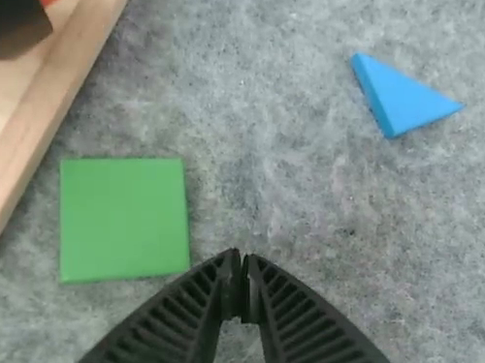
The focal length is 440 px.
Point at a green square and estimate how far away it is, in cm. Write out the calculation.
Position in the image: (122, 215)
Endpoints: (59, 220), (187, 220)
Size in the image = 187 − 59 = 128 px
True size ≈ 3.7 cm
Depth = focal length × true size / size in the image = 440 × 3.7 / 128 = 12.7 cm
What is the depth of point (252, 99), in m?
0.162
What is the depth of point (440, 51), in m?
0.189
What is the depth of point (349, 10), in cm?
18.1
